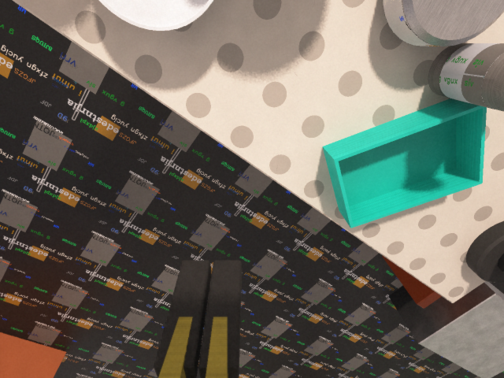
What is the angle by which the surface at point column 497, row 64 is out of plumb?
~0°

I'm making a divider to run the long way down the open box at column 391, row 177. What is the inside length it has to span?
~0.123 m

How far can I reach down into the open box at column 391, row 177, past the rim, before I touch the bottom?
~0.030 m

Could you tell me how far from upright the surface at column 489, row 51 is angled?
~0°

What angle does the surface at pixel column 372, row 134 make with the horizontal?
~90°

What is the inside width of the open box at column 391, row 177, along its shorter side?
~0.074 m

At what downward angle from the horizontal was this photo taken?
~61°

